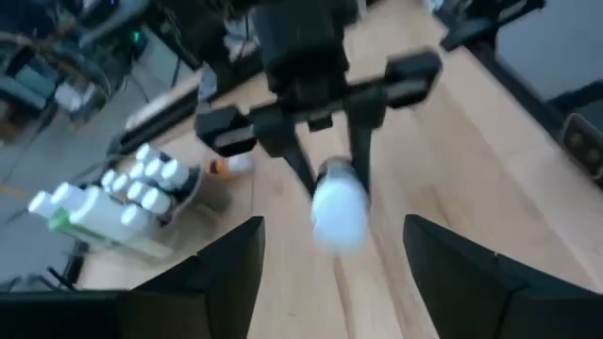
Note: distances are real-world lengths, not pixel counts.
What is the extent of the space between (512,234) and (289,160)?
0.651 feet

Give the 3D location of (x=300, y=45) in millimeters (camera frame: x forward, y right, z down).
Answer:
(177, -1, -72)

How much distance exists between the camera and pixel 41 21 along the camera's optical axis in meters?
3.668

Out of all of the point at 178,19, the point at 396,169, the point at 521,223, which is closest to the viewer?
the point at 521,223

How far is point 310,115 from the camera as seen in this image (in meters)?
0.231

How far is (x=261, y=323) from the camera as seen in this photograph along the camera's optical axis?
0.324 meters

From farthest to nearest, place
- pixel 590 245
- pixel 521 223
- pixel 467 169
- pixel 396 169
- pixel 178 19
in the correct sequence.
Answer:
pixel 178 19 > pixel 396 169 > pixel 467 169 > pixel 521 223 > pixel 590 245

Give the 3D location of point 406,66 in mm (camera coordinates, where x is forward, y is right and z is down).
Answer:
(213, 73, -72)

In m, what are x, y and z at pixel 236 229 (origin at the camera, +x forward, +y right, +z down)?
(0.092, -0.020, 0.018)

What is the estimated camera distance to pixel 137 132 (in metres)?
0.735

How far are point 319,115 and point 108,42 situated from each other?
119.3cm

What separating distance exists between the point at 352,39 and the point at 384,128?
0.221 m

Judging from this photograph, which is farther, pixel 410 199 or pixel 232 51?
pixel 232 51

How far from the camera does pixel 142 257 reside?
1.442ft

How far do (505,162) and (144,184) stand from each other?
0.418 metres

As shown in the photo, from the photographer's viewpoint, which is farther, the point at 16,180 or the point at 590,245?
the point at 16,180

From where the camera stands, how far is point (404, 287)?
27.3 centimetres

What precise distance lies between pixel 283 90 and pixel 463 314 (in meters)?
0.187

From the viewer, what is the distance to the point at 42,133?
457.5 cm

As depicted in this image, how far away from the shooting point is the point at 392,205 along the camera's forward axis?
0.322 metres

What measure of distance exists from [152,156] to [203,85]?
0.907 feet

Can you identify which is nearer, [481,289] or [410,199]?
[481,289]

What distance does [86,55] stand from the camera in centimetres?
405.3
